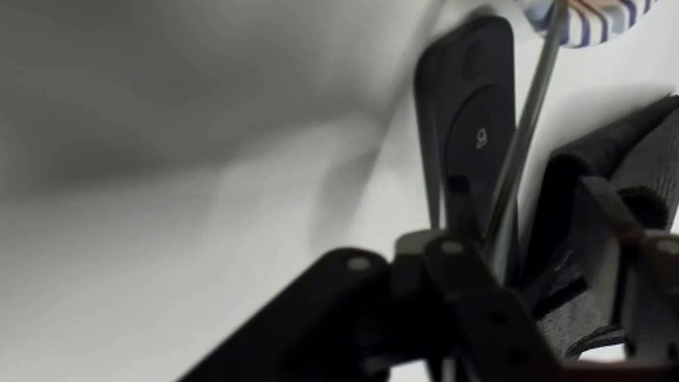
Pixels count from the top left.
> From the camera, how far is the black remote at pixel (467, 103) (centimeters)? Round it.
21 centimeters or so.
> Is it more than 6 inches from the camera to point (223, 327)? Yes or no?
yes
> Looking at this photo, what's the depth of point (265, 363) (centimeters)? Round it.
10 centimeters from the camera.
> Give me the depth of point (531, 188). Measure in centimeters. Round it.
Maybe 28 centimeters.
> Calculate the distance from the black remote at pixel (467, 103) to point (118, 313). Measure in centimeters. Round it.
Best guess: 12 centimeters.
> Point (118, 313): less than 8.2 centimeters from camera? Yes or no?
no
